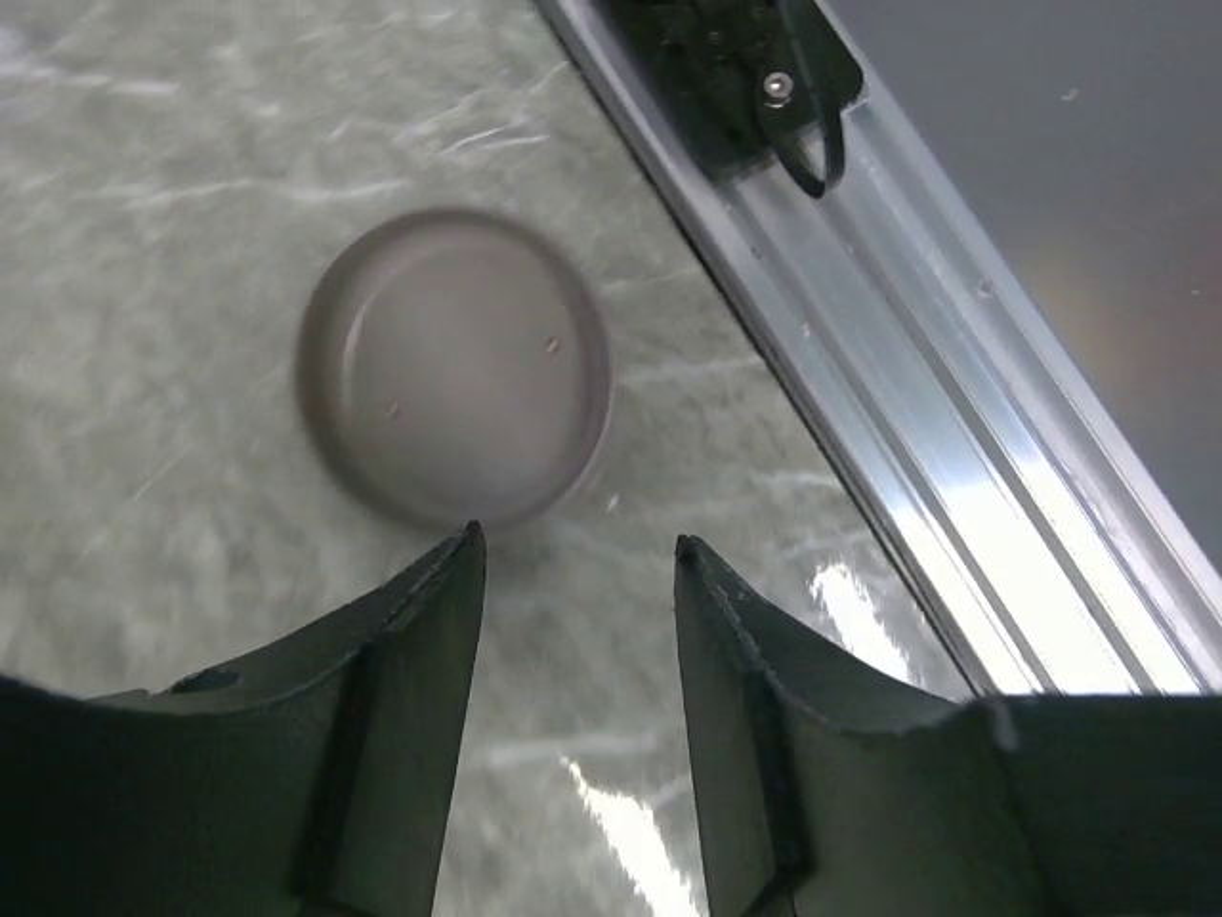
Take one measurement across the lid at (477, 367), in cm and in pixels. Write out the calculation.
Real size ≈ 11.5 cm
Edges: (296, 367), (610, 367)
Size in pixels = 610 - 296 = 314 px
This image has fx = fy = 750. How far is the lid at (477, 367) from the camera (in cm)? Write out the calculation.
Distance from the camera = focal length · real size / size in pixels = 750 · 11.5 / 314 = 27.5 cm
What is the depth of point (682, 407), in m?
0.27
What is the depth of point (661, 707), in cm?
26.1
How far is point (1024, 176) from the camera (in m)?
0.28
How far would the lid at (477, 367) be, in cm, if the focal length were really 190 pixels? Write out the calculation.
Distance from the camera = focal length · real size / size in pixels = 190 · 11.5 / 314 = 7.0 cm
